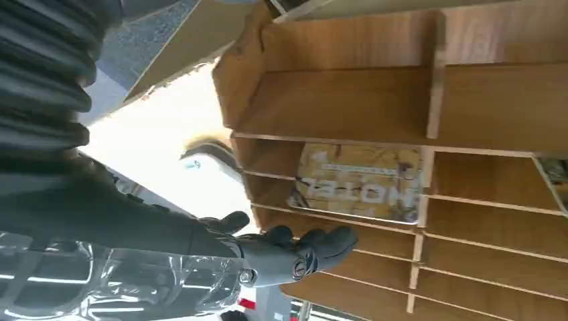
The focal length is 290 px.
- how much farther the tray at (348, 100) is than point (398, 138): 2.4 centimeters
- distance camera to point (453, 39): 14.2 centimeters
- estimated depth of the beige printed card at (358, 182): 12.4 centimeters
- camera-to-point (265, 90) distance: 17.7 centimeters
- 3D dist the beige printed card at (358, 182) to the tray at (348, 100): 5.0 centimeters
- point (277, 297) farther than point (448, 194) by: 140.2 centimeters
